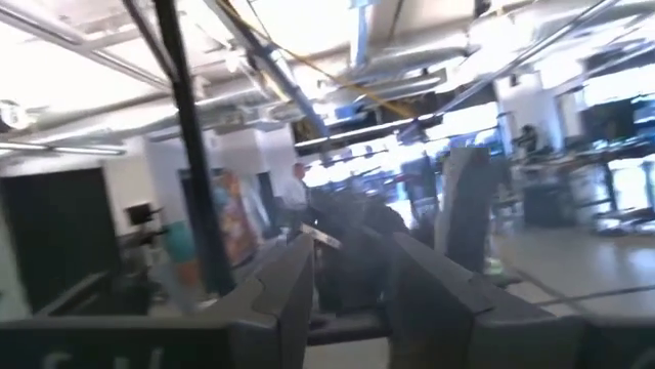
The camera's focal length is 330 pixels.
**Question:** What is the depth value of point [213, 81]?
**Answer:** It's about 525.2 centimeters away.

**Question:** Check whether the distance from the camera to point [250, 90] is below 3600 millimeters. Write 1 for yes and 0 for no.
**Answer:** 0

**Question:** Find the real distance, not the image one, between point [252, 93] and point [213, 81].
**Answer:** Roughly 68.5 centimeters.

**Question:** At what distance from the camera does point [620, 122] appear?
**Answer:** Roughly 399.7 centimeters from the viewpoint.

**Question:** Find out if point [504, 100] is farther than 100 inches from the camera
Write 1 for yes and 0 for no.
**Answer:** 1

